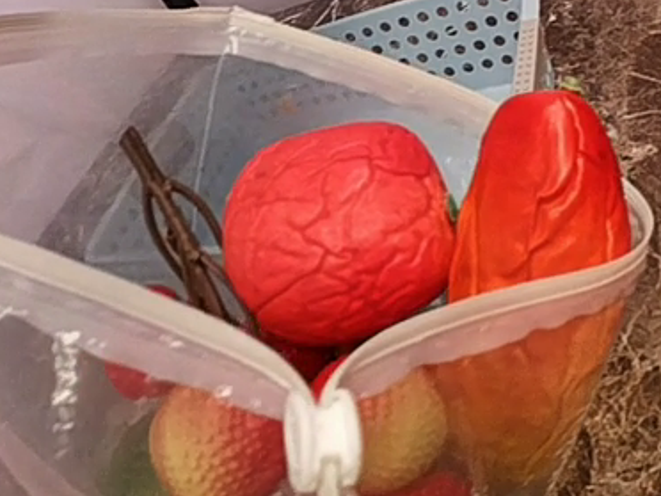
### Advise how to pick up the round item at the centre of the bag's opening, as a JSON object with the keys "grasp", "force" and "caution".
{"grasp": "from above, with the fingers on opposite sides", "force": "gentle", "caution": "avoid snagging the bag's edge or the twig beside it"}

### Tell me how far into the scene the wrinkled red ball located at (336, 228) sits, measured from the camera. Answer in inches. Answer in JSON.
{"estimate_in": 5.9}

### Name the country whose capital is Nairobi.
Kenya

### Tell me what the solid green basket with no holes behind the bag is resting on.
The basket behind the bag is actually light blue and has rows of holes in it.

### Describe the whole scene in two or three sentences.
A clear zip bag stands partly open, holding a wrinkled red round object, a long red-orange one, some bumpy round pieces and a brown twig. A light blue perforated basket sits behind it. The ground around it is brown and covered in dry, straw-like bits.

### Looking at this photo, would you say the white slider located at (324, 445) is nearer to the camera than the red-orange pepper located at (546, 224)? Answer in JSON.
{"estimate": true}

